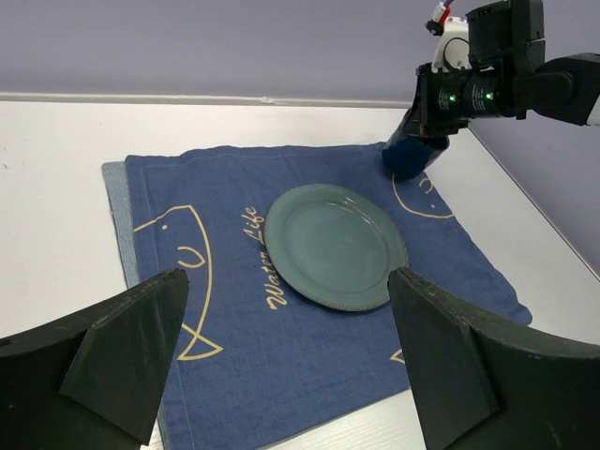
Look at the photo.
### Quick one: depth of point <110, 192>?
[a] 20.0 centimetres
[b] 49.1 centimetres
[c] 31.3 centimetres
b

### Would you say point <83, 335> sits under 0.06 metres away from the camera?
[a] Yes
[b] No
b

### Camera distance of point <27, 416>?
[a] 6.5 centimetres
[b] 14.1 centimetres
a

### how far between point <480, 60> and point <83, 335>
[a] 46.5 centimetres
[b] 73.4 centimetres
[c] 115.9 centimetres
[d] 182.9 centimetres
a

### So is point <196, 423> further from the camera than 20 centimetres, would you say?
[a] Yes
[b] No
a

